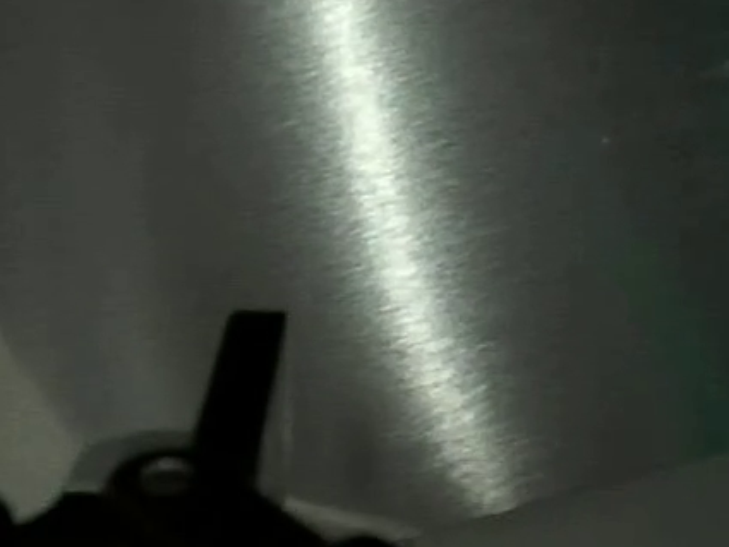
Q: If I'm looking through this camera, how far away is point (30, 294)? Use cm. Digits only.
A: 39.3
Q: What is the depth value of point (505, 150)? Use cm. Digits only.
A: 38.7
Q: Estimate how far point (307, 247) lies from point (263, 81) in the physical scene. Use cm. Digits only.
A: 11.0
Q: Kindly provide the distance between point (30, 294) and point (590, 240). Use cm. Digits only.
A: 17.4
